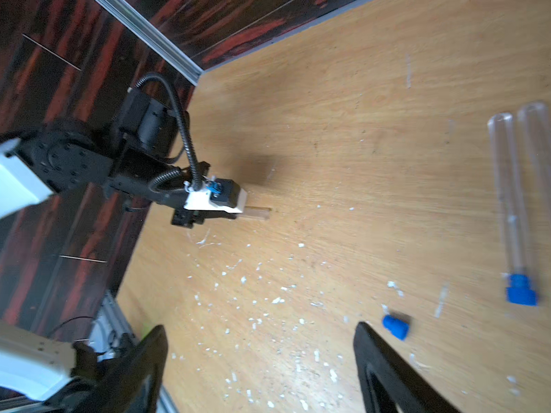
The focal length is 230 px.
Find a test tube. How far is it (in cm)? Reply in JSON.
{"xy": [513, 224], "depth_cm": 19.4}
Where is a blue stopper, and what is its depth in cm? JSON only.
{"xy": [520, 294], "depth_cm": 17.8}
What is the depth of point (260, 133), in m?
0.464
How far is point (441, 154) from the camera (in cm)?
24.5
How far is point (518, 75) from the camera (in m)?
0.222
